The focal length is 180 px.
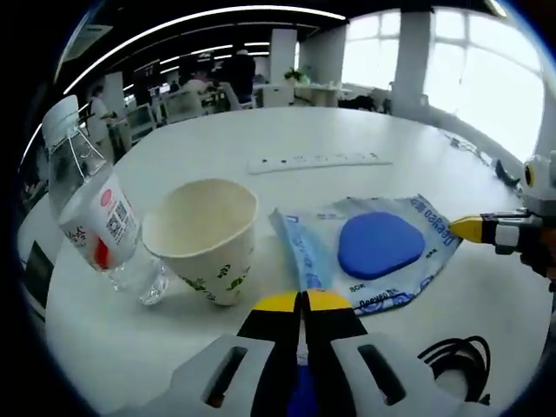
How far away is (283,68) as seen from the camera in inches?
160.71

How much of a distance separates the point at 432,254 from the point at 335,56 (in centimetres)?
496.5

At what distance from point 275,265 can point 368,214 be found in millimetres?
116

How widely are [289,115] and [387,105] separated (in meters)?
2.12

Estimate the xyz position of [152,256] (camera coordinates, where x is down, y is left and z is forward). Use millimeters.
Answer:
(48, 158, 154)

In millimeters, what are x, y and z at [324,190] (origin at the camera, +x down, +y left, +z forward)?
(-31, -39, 252)

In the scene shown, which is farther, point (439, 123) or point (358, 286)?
point (439, 123)

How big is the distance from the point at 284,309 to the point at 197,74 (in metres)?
3.18

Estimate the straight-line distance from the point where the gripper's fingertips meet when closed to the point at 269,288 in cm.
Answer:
3.1

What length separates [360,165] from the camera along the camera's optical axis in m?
0.32

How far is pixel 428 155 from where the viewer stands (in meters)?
0.43

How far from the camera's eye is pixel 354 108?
2054 millimetres

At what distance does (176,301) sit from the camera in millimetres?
123

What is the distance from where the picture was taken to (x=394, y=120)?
0.76 meters

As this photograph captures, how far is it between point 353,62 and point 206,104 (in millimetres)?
3120

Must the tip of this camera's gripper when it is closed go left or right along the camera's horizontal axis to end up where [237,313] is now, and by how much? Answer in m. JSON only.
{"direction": "left", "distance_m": 0.044}

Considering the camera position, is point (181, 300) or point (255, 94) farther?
point (255, 94)

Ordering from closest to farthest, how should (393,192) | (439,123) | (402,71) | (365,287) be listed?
1. (365,287)
2. (393,192)
3. (439,123)
4. (402,71)

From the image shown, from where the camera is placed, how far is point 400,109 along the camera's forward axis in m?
1.00

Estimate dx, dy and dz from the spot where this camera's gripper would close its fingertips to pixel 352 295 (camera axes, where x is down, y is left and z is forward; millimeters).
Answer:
(15, -47, 7)

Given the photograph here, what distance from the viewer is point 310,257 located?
154mm

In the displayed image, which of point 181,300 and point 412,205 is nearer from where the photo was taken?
point 181,300

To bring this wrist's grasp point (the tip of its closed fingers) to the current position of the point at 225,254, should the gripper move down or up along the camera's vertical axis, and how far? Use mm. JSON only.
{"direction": "up", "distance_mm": 30}

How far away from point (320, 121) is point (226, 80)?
200.6 cm

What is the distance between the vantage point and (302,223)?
178 mm

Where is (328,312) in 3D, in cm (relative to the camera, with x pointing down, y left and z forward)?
(4.7, -1.6, 7.9)

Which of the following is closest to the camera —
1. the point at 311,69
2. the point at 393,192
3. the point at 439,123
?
the point at 393,192
